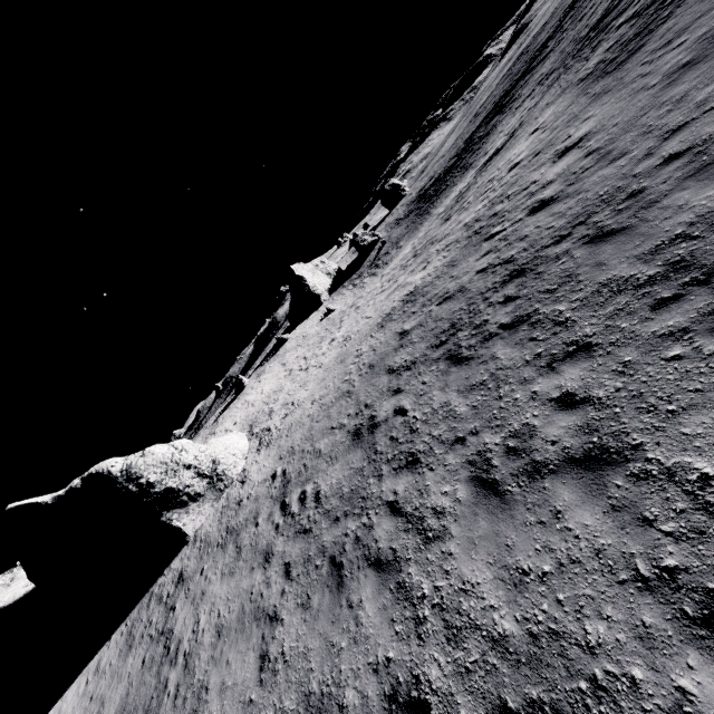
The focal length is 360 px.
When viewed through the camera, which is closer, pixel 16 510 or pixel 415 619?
pixel 415 619

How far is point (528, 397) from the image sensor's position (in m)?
6.52

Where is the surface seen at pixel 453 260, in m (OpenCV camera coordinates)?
(4.21, -4.21, 15.57)

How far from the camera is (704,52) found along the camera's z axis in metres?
8.59

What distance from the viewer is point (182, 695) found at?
374 inches

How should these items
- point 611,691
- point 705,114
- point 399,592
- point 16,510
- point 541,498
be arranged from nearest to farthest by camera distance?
point 611,691
point 541,498
point 399,592
point 705,114
point 16,510

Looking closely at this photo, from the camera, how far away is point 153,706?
33.4 ft

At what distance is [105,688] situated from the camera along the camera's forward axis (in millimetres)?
13172

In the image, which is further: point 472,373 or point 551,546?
point 472,373

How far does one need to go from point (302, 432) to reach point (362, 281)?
1423 inches

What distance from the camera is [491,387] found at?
24.8 ft

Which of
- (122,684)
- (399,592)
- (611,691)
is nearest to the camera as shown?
(611,691)

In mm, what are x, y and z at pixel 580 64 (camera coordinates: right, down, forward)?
(11768, -15406, 18781)

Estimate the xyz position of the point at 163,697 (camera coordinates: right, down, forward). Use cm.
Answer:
(-548, 964, 1010)

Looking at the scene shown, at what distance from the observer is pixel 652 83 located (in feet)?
32.7

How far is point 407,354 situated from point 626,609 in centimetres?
933

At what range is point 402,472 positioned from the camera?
823 cm

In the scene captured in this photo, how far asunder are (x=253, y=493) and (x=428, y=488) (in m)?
10.9

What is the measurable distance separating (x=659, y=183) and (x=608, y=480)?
633 centimetres

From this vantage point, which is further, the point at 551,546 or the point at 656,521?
the point at 551,546

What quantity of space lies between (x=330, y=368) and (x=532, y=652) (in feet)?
57.3

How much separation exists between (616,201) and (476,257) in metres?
5.38

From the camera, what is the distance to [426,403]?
365 inches
